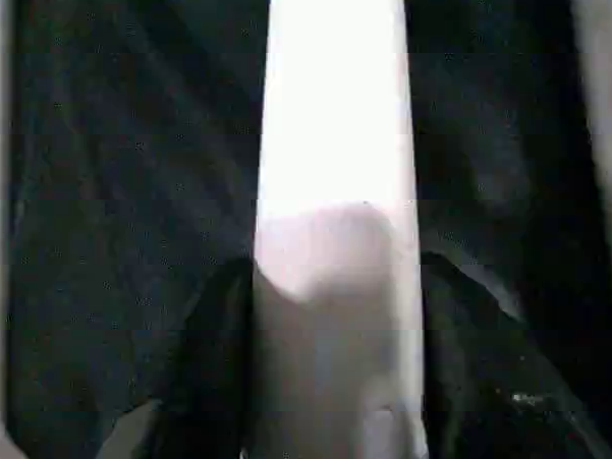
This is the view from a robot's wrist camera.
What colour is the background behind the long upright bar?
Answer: Mostly black
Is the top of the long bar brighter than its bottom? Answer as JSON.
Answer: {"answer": "yes"}
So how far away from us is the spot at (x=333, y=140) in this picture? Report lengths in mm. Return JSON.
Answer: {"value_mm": 89}
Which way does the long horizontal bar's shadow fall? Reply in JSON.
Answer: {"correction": "The long bar runs vertically in the image, not horizontally; a shadow covers its lower part."}
